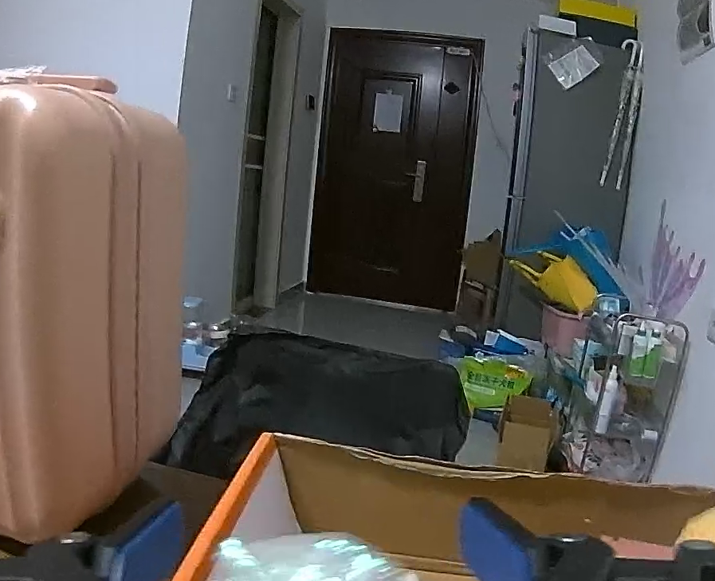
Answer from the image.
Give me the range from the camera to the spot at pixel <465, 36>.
4236 mm
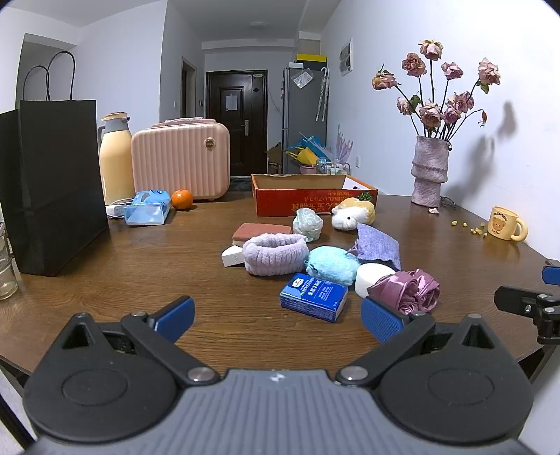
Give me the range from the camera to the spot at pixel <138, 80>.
2312 mm
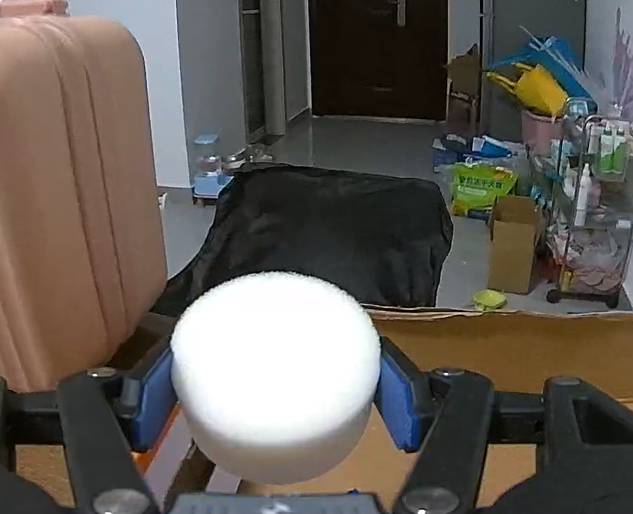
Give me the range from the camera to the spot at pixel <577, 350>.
292 mm
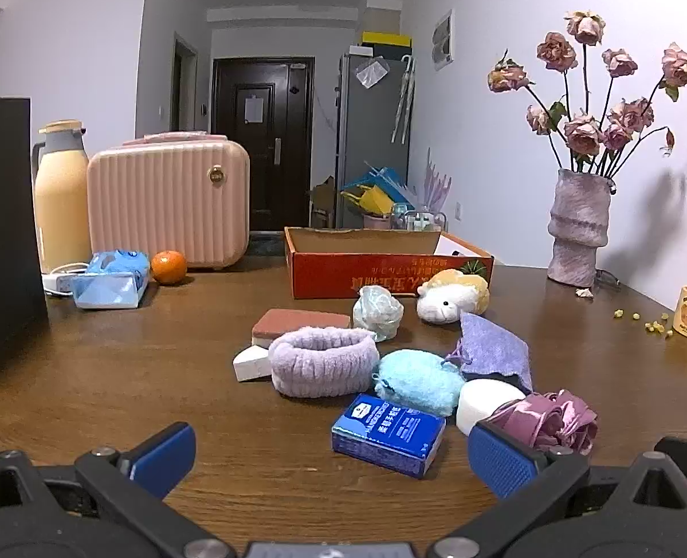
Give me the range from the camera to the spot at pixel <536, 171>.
1405 mm
